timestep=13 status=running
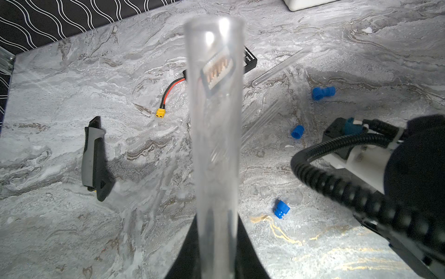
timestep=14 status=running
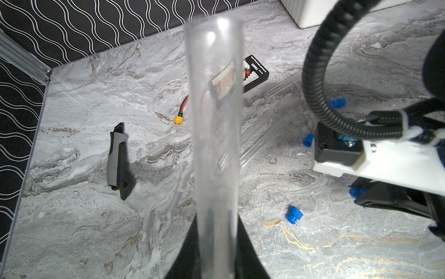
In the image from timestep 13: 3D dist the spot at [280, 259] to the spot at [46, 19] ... 28.1in
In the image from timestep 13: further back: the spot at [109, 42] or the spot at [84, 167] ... the spot at [109, 42]
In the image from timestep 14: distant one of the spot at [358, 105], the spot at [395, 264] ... the spot at [358, 105]
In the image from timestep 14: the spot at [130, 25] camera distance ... 18.7in
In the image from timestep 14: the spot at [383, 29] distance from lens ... 15.3in
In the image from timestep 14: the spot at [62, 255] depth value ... 9.7in
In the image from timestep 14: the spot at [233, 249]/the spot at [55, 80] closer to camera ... the spot at [233, 249]
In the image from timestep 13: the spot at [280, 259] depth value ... 8.3in
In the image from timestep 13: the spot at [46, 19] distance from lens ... 15.9in
